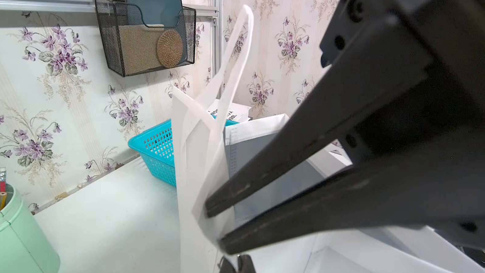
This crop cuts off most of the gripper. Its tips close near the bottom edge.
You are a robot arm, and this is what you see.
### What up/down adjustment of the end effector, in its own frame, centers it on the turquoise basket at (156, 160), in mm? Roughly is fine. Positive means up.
-157

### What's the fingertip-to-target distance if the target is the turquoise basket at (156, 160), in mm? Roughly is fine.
438

